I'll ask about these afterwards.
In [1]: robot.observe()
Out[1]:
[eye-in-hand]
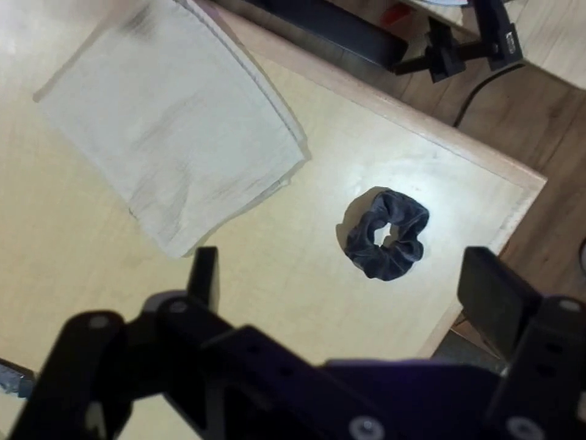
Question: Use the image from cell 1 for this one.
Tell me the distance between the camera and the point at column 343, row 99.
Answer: 47.3 centimetres

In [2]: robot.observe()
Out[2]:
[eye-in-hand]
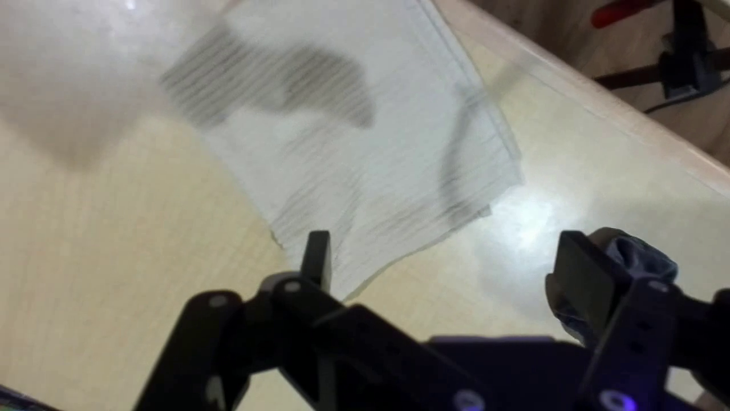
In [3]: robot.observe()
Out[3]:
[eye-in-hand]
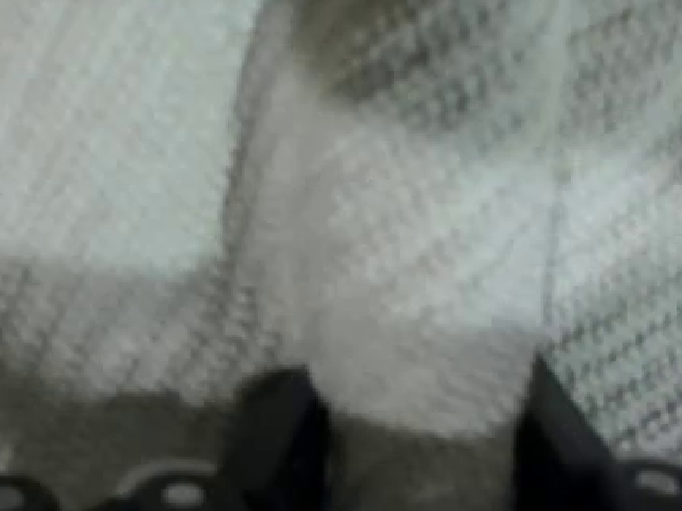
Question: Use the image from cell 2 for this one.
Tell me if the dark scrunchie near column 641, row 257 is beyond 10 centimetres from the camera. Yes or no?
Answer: Yes

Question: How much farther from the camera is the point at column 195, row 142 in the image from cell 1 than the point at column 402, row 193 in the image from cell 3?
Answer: 32.0 centimetres

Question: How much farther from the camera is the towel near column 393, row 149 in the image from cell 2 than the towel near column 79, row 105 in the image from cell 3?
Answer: 17.7 centimetres

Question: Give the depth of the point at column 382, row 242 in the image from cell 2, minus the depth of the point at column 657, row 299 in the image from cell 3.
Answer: 15.9 centimetres

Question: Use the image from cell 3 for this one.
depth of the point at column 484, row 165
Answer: 13.9 centimetres

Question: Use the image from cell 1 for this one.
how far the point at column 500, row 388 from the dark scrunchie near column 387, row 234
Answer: 43.4 centimetres

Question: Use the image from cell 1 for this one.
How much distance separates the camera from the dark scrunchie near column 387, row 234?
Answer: 51.2 centimetres

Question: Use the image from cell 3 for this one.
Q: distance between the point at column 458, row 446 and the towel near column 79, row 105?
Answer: 6.2 centimetres

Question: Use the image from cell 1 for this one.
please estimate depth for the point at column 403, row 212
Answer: 49.9 centimetres

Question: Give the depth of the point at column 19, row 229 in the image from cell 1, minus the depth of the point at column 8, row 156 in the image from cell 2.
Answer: 14.8 centimetres

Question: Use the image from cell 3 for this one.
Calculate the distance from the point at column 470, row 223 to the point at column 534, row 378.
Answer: 3.6 centimetres

